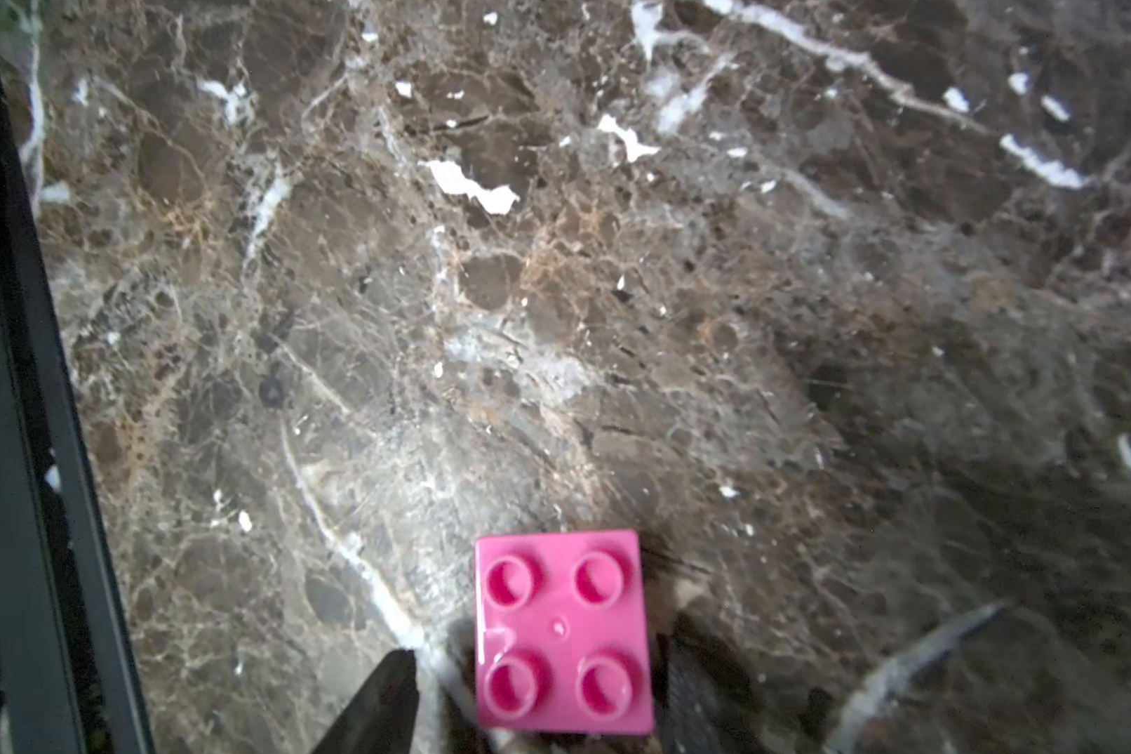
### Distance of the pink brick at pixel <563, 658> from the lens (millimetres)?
83

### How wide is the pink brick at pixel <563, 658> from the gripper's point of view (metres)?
0.031

